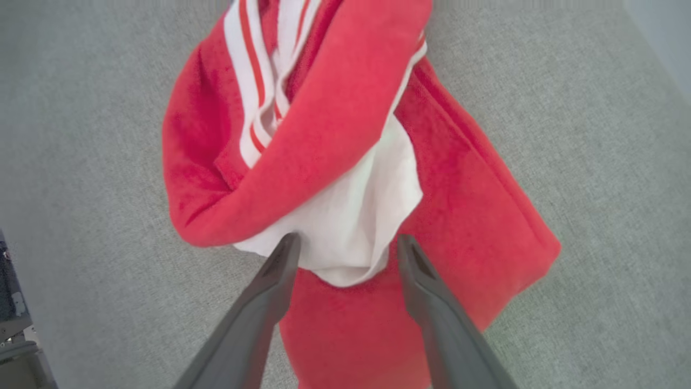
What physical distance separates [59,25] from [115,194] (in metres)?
0.138

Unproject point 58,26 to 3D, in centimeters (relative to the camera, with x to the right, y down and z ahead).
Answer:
(-20.5, -13.3, 17.3)

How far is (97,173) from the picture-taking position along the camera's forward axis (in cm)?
16.0

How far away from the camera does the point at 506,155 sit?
0.149 m

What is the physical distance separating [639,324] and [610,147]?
10.3 cm

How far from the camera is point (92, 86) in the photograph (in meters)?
0.165

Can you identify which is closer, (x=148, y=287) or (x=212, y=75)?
(x=212, y=75)

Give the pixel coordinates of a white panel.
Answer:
(356, 227)

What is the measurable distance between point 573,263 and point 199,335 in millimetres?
211

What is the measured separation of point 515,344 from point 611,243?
0.081 metres

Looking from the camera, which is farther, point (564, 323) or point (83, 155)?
point (83, 155)

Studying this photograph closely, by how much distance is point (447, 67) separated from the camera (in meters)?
0.156

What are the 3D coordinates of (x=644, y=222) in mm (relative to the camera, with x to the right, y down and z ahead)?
(175, 5, 148)

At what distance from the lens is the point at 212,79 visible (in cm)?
11.2

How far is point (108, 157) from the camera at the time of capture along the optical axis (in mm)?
160

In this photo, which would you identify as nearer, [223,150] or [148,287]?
[223,150]

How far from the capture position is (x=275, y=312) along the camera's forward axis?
0.262ft

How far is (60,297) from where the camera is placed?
0.158 meters
